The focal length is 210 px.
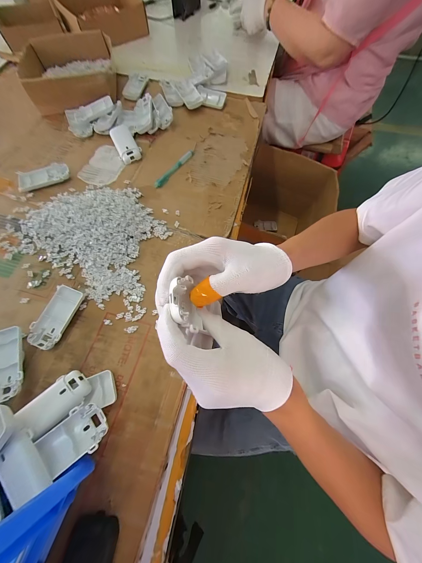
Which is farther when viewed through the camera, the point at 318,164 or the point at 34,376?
the point at 318,164

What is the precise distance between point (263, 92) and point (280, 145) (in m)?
0.23

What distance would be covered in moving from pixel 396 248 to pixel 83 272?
1.561 ft

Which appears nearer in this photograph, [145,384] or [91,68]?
[145,384]

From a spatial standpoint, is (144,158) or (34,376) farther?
(144,158)

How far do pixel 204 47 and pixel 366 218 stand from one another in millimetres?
704

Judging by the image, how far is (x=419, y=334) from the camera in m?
0.23

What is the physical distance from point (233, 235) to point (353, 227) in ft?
0.64

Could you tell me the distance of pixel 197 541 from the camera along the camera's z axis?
402 mm

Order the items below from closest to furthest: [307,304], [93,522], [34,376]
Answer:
1. [93,522]
2. [34,376]
3. [307,304]

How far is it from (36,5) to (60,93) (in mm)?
388

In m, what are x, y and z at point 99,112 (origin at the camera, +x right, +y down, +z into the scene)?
(-0.254, -0.385, 0.486)

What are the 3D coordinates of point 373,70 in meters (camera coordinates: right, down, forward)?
(0.439, -0.571, 0.579)

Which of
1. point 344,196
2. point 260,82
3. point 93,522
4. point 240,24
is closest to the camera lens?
point 93,522

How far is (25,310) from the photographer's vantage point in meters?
0.34

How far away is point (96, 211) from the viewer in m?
0.38

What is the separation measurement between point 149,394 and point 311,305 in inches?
13.58

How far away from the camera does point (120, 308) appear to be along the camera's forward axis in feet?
1.15

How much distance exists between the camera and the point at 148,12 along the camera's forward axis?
676 millimetres

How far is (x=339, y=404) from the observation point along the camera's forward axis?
0.33 metres

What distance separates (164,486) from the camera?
27.4 centimetres

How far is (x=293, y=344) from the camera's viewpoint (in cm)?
41.7

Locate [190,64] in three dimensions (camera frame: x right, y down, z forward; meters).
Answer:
(-0.053, -0.576, 0.568)
